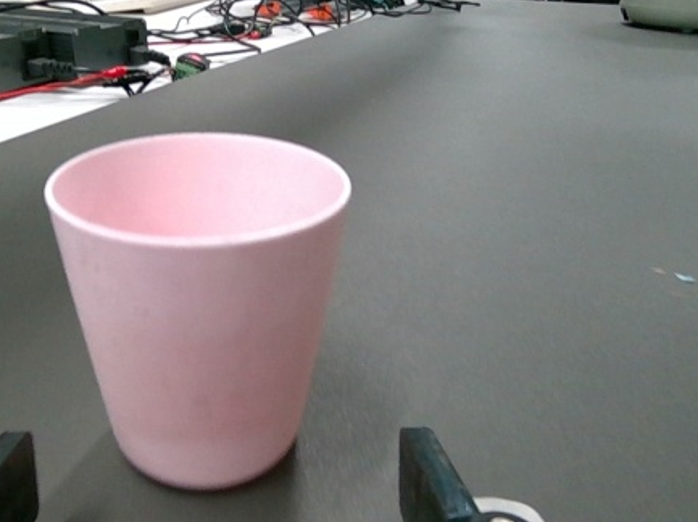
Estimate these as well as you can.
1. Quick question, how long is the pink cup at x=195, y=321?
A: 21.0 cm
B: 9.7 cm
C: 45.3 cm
B
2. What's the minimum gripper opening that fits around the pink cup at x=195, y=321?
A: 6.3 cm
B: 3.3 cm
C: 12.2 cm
A
